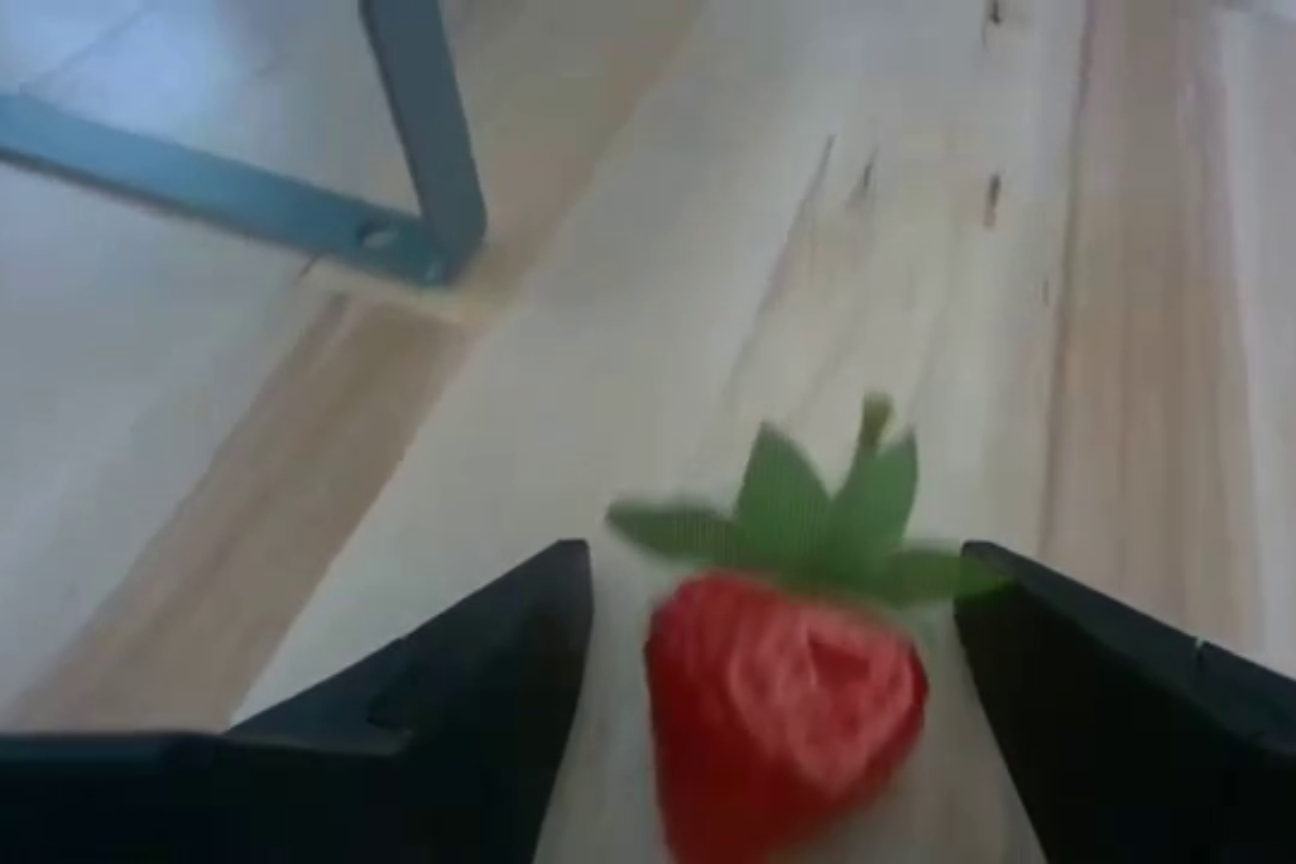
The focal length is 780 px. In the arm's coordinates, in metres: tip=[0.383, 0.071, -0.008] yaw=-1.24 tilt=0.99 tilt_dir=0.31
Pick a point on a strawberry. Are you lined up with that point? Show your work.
Strawberry: at (783, 685)
Where the gripper would land, going straight down: (787, 575)
Offset right in the picture ≈ -0.003 m
Offset up in the picture ≈ -0.022 m
Picture right, in the arm's axes = (cos(yaw), sin(yaw)) = (cos(-1.24), sin(-1.24)) = (0.325, -0.946)
Picture up, in the arm's axes = (-sin(yaw), cos(yaw)) = (0.946, 0.325)
Move = offset right × picture right + offset up × picture up = -0.003 × (0.325, -0.946) + (-0.022) × (0.946, 0.325) = (-0.022, -0.004) m
New position = tip + move = (0.383, 0.071) + (-0.022, -0.004) = (0.361, 0.067) m
Length of the move = √((-0.022)² + (-0.004)²) = 0.022 m
Lined up (within 0.02 m)? 0.022 ≥ 0.02, so no
